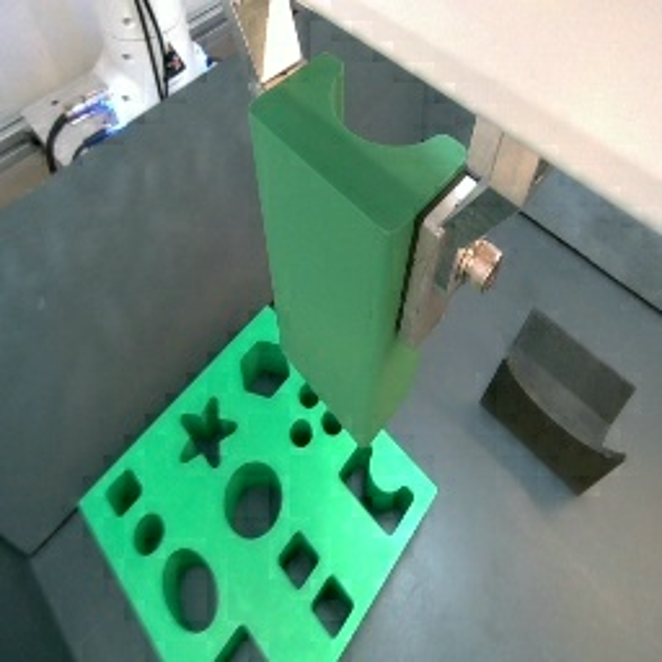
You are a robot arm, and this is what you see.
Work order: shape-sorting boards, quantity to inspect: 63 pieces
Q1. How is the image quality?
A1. The photo is evenly lit and clear enough to make out the main objects, though it looks a little soft and low in resolution.

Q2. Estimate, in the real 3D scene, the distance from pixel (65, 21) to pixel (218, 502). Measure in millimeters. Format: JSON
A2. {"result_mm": 681}

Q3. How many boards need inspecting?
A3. The work order lists 63 pieces to inspect.

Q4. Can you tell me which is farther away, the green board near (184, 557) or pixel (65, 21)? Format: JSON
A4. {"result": "pixel (65, 21)"}

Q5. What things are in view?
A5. Green notched block, green board with holes, dark curved block, metal gripper, white machine with cables, grey surfaces

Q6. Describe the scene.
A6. A metal gripper holds a tall green block with a curved notch above a bright green board with holes of various shapes. A dark block with a curved side lies on the grey surface to the right. Part of a white machine with black cables shows in the upper left.

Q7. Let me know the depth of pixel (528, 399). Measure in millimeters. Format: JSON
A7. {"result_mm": 397}

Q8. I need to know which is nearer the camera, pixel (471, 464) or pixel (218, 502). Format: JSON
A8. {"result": "pixel (218, 502)"}

